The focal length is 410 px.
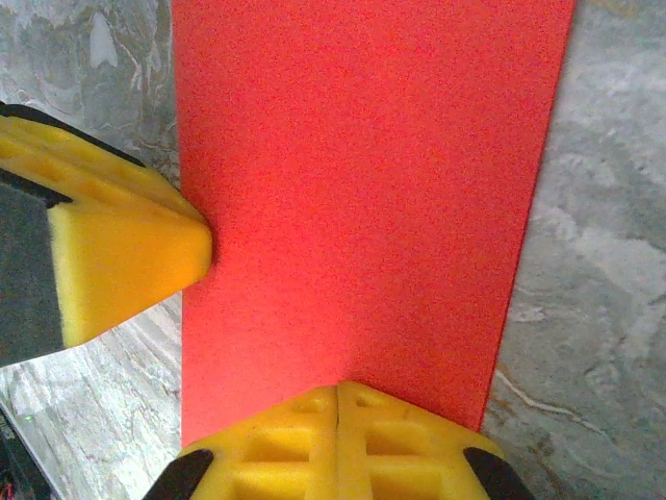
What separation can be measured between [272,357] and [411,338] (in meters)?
0.045

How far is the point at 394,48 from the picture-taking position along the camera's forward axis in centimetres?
7.2

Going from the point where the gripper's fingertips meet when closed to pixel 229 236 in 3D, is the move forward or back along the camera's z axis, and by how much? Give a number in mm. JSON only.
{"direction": "forward", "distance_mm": 19}

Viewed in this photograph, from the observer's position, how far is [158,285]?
4.11 inches

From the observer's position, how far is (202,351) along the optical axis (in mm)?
130

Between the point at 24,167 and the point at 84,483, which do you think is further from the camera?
the point at 84,483

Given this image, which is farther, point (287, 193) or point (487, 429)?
point (287, 193)

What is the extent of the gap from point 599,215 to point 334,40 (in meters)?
0.057

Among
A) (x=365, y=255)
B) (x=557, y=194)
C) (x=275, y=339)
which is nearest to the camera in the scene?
(x=557, y=194)

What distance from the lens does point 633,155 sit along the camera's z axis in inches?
2.10

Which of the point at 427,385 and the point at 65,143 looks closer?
the point at 427,385

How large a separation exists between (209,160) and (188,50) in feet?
0.099

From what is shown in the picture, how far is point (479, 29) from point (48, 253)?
0.093 metres

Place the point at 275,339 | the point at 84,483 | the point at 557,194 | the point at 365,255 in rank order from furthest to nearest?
the point at 84,483 → the point at 275,339 → the point at 365,255 → the point at 557,194

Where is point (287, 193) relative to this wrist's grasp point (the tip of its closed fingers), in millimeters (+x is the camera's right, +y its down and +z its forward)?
(-12, -49, 2)

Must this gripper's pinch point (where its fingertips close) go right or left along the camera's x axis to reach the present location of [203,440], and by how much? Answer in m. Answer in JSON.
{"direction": "left", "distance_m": 0.023}

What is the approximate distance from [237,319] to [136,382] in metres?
0.089

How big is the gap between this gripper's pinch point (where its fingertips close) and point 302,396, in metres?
0.014

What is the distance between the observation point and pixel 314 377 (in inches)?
3.95

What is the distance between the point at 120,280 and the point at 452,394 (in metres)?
0.078

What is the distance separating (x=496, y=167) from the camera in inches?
2.55

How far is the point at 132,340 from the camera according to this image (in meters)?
0.167

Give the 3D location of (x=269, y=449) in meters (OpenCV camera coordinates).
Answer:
(-0.012, 0.036, 0.073)

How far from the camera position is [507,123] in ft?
0.205

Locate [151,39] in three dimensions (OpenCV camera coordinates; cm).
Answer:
(-5.5, -6.3, 12.1)

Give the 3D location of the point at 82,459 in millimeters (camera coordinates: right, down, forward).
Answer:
(-155, 129, 248)

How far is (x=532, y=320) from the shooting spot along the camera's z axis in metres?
0.065
